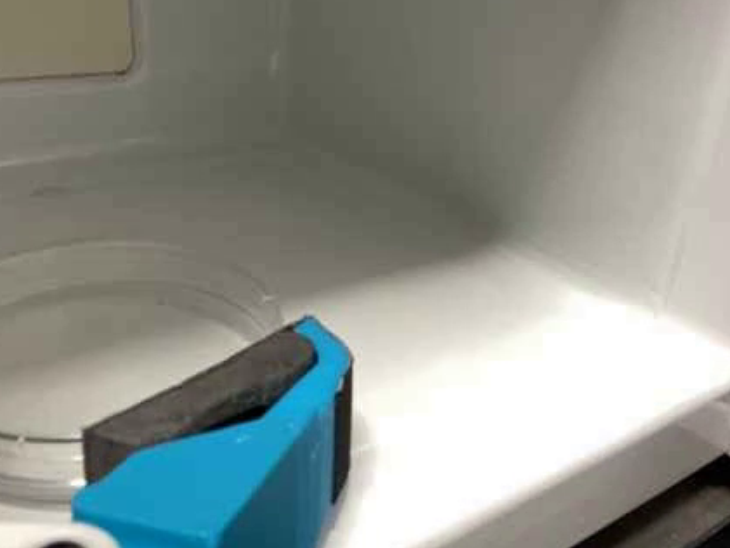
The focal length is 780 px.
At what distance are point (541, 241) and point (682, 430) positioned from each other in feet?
0.25

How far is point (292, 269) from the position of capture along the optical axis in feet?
0.76

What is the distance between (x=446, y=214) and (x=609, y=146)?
0.223 ft

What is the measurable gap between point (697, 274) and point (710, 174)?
26mm

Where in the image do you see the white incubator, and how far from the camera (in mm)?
(512, 122), 253 mm

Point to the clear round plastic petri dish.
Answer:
(80, 332)

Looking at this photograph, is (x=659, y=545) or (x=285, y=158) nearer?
(x=659, y=545)

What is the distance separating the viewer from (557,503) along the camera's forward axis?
0.17 metres

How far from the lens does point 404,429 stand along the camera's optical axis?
0.17 m

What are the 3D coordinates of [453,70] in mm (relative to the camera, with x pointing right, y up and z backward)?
(30, 70, -270)

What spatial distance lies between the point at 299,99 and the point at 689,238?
0.18 meters

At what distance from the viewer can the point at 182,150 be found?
31.6 cm

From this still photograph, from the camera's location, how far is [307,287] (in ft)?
0.73

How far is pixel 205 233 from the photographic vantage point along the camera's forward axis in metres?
0.25

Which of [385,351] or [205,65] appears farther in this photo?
[205,65]

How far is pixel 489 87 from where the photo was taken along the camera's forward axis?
25.9 centimetres

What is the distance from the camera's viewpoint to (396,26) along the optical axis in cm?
28.8

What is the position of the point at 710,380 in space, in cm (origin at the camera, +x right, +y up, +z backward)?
(8.6, -2.7, -20.3)
